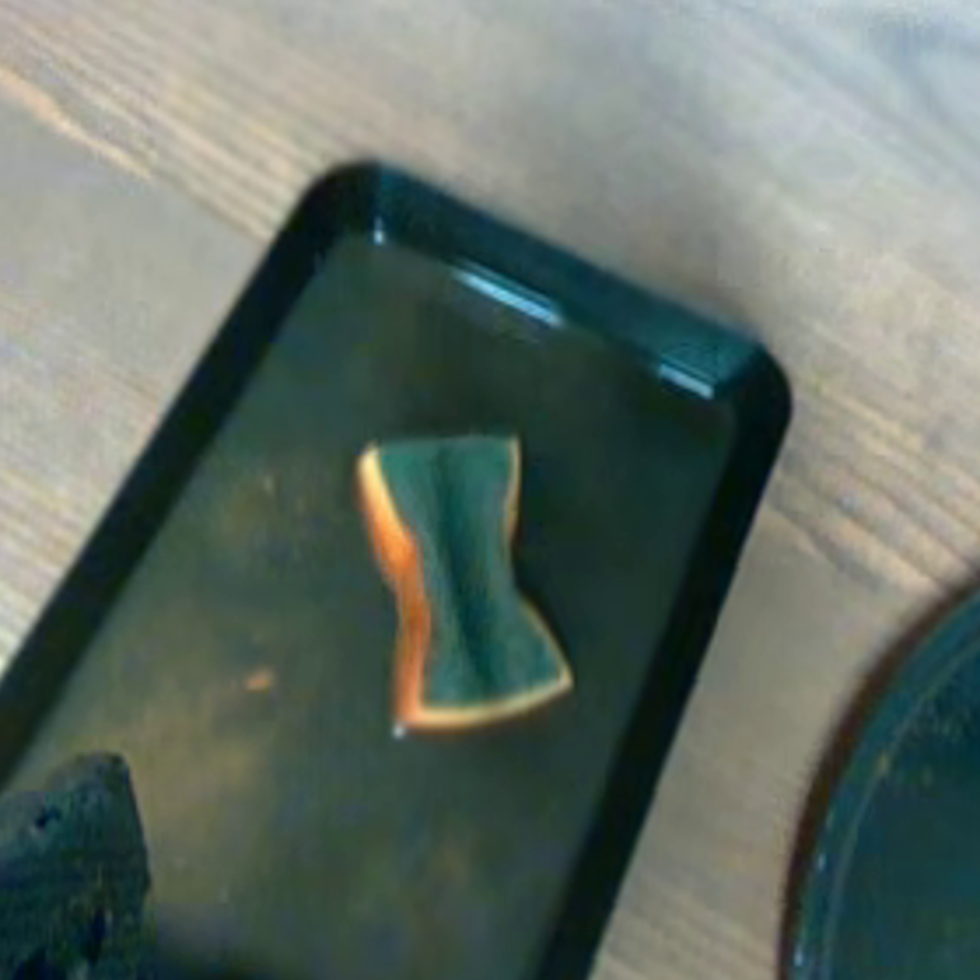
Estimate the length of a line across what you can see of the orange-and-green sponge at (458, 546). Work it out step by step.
Real size: about 9.5 cm
Endpoints: (442, 434), (485, 725)
Size in pixels = sqrt((485 - 442)^2 + (725 - 434)^2) = 294 px
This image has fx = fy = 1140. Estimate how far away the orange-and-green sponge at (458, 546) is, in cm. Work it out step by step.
Depth = focal length * real size / size in pixels = 1140 * 9.5 / 294 = 36.8 cm
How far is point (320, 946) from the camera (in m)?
0.343
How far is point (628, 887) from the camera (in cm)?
37.3
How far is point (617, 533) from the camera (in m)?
0.412
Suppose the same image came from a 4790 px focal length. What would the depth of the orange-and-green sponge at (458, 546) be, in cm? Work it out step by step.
Depth = focal length * real size / size in pixels = 4790 * 9.5 / 294 = 154.8 cm
